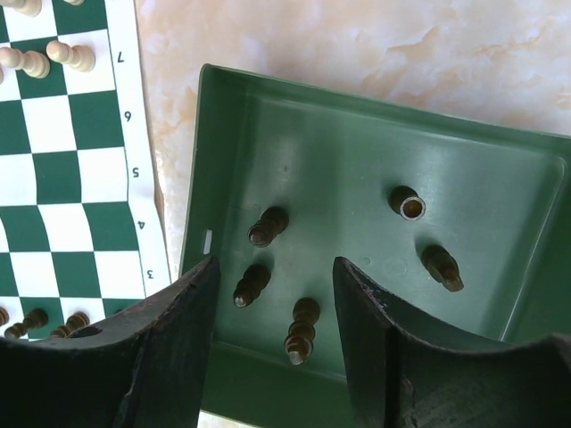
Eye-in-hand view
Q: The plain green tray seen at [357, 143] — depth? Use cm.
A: 20.9 centimetres.
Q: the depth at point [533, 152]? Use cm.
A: 19.5 centimetres.
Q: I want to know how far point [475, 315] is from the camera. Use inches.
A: 8.6 inches.
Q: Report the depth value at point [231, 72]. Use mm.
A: 161 millimetres.
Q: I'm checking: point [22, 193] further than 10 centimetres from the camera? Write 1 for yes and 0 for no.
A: 1
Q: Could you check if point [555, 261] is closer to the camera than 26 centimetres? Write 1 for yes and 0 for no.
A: 1
